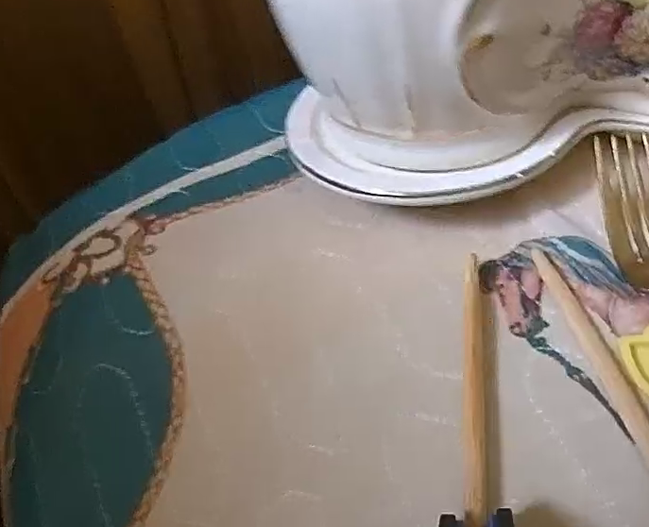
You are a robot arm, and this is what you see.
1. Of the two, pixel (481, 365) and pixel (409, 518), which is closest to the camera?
Pixel (409, 518).
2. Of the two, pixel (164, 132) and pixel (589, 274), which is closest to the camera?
Pixel (589, 274).
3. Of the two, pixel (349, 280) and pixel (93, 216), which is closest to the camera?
Pixel (349, 280).
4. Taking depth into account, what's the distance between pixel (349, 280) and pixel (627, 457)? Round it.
Roughly 4 in.
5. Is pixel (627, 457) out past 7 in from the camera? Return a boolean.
False
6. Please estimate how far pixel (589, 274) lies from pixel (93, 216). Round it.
Roughly 7 in.
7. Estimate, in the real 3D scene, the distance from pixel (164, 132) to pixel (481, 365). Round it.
Roughly 13 in.
